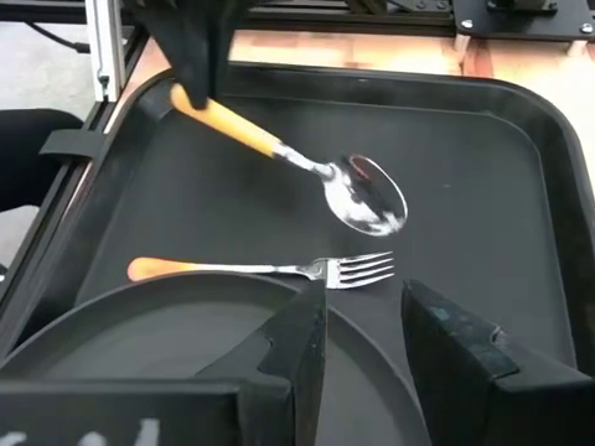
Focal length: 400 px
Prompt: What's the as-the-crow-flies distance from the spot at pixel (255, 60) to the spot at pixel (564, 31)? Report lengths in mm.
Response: 281 millimetres.

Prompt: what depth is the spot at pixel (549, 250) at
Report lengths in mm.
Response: 258 millimetres.

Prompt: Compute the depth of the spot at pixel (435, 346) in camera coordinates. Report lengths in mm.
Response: 78 millimetres.

